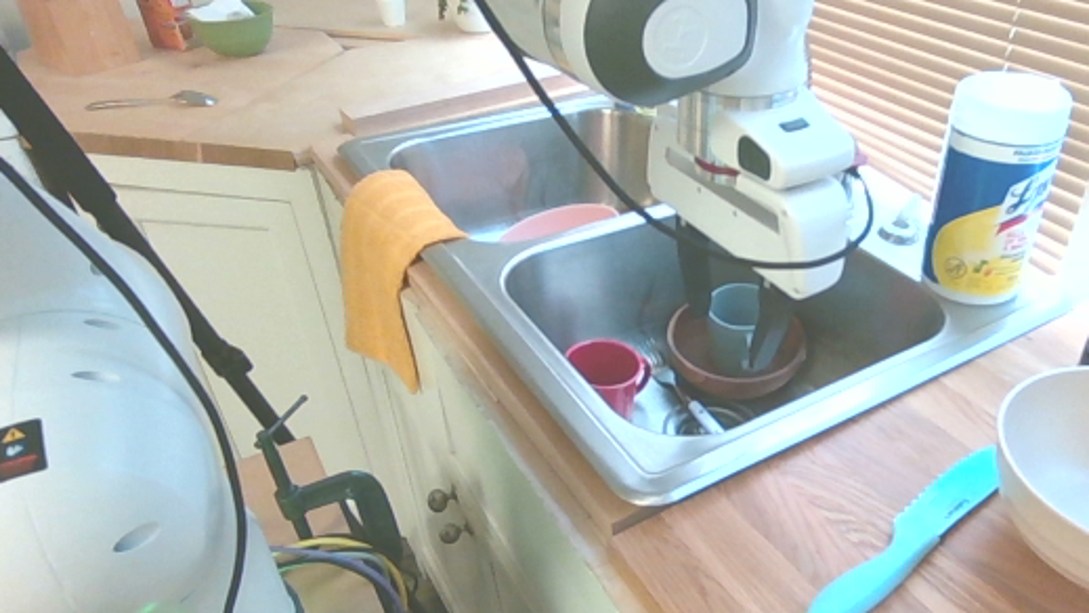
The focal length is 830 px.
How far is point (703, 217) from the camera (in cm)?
62.5
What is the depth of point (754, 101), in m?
0.52
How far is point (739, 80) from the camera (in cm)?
51.6
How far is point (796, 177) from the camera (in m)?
0.51
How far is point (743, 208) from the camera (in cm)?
57.7
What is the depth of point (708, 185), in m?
0.61
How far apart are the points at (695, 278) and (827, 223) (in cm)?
17.4
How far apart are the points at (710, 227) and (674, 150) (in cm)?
6.8
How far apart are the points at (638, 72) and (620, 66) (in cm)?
1.1
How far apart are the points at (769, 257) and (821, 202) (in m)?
0.06
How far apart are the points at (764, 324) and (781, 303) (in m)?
0.02
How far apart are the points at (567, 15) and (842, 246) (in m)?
0.23
